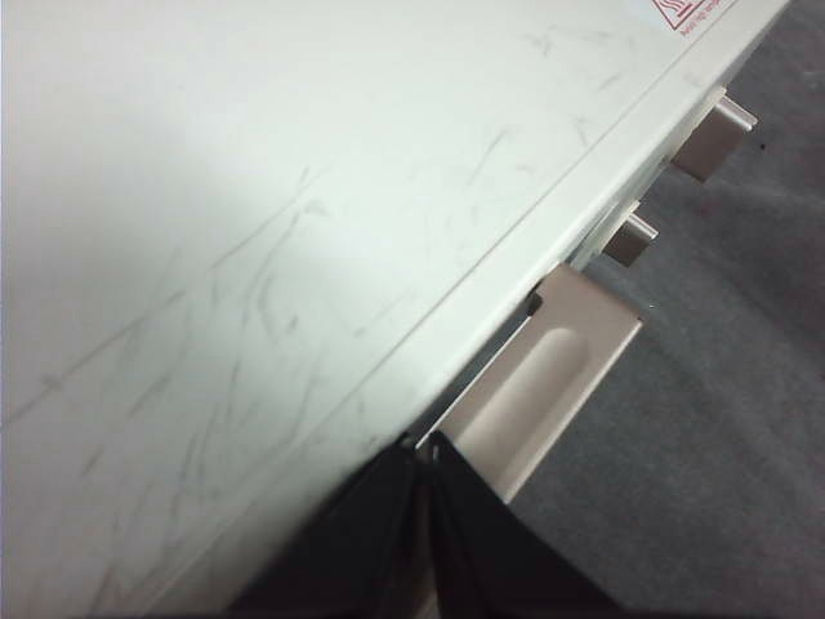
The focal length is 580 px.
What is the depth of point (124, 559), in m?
0.100
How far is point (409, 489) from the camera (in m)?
0.100
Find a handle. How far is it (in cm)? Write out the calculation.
Position in the image: (548, 379)
Edge pixels: (499, 354), (576, 411)
Span in pixels = √((576 − 499)² + (411 − 354)²) = 96 px
Physical span ≈ 2.2 cm
Distance = focal length × physical span ÷ span in pixels = 580 × 2.2 ÷ 96 = 13.3 cm
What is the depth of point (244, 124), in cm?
13.6
